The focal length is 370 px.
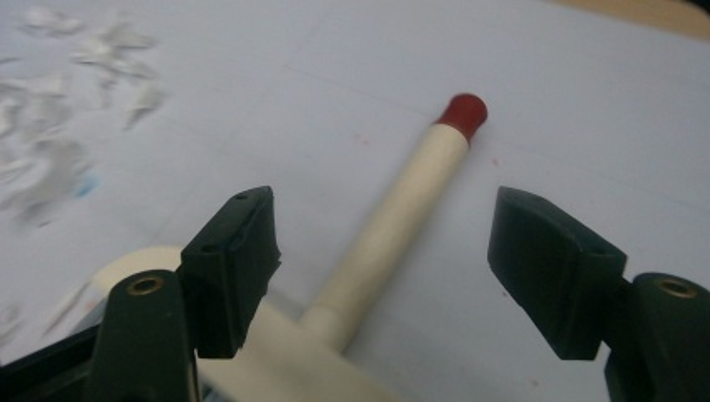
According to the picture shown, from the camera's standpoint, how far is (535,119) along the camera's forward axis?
0.215 meters

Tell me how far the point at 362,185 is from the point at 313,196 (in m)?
0.025

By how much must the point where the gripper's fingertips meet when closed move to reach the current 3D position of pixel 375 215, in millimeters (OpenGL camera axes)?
(1, 0, -59)

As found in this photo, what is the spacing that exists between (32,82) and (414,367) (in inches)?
10.05

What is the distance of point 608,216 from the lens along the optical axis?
18.6cm

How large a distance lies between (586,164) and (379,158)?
4.59 inches

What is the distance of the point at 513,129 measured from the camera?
8.28 inches

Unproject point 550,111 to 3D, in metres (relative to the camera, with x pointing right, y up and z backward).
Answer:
(0.119, 0.054, -0.220)

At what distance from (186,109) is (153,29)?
0.077 meters

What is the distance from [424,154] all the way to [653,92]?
174 mm

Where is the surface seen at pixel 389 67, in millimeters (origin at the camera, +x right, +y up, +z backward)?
(22, 84, -229)

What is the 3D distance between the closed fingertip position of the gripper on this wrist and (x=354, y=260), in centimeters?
5.2

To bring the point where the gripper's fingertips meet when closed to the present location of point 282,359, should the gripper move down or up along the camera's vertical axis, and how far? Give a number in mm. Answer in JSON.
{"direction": "down", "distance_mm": 48}

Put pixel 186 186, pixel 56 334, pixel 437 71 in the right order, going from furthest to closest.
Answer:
pixel 437 71 → pixel 186 186 → pixel 56 334

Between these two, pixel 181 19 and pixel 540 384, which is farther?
pixel 181 19

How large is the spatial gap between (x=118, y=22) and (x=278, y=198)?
0.570 feet

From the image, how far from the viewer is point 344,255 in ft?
0.547

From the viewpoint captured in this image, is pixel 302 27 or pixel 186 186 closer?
pixel 186 186

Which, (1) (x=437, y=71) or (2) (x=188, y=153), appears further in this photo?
(1) (x=437, y=71)

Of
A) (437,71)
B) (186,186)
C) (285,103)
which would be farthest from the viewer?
(437,71)

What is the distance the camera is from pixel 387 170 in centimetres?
19.1

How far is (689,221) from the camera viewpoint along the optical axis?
0.188 metres

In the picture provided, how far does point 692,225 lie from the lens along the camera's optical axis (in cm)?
18.7

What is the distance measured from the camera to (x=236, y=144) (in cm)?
19.3

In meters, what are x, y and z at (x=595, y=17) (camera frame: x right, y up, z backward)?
(0.179, 0.136, -0.268)

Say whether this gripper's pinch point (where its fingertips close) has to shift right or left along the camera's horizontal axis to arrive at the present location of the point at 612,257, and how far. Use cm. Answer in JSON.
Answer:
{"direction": "right", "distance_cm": 3.9}

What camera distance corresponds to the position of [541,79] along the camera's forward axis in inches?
9.16
